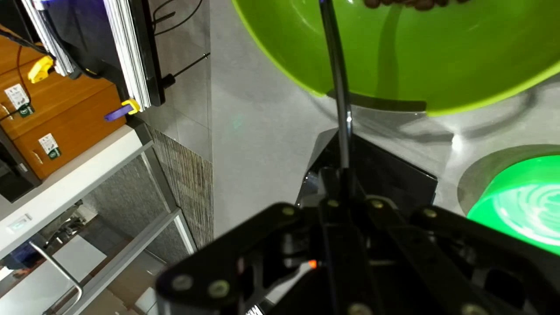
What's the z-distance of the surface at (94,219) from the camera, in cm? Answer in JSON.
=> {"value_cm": 455}
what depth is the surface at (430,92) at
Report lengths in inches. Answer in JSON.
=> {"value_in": 7}
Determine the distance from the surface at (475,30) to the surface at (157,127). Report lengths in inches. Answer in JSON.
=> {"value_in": 97}
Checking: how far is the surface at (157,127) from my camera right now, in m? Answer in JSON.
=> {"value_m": 2.43}
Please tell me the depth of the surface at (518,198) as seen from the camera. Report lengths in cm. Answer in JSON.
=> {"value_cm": 26}
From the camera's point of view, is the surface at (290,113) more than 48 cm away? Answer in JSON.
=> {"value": false}
